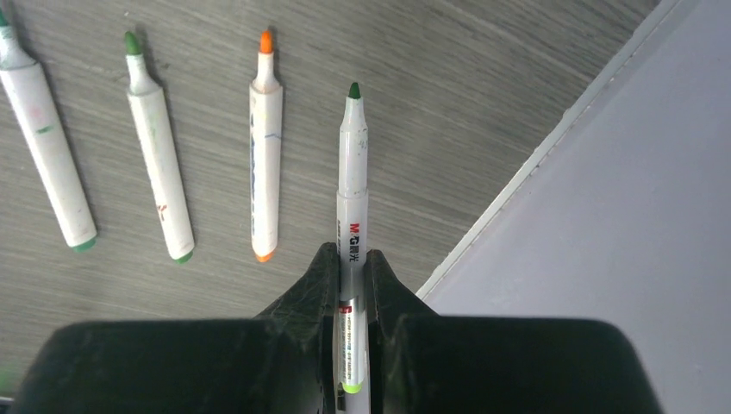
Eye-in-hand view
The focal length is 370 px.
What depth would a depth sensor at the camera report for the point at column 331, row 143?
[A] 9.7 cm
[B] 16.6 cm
[B]
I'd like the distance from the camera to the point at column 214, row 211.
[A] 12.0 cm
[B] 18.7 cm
[B]
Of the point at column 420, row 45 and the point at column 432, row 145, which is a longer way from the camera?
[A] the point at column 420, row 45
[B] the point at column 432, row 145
[B]
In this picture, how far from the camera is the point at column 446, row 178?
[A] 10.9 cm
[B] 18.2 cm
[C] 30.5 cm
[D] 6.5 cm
[B]
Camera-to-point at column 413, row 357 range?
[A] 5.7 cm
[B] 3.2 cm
[B]
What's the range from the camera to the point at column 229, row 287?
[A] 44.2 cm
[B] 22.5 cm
[B]
